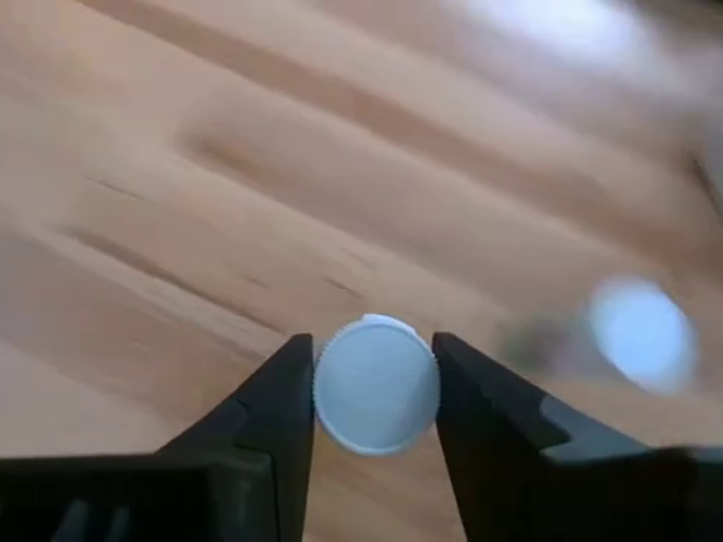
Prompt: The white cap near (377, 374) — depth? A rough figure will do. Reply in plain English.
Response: About 9 cm.

